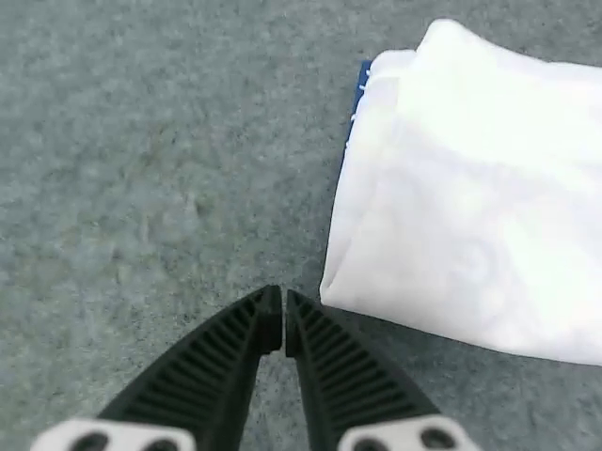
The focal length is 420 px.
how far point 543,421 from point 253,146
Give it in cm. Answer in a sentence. I get 21.0 cm.
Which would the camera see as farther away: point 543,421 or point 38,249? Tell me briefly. Point 38,249.
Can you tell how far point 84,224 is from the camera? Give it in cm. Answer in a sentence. It's roughly 24.1 cm from the lens.
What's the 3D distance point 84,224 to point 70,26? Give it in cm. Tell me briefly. Estimated: 16.4 cm.
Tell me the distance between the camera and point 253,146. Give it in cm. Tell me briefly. Approximately 26.2 cm.
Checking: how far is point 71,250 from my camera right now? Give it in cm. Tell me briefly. 23.4 cm from the camera.
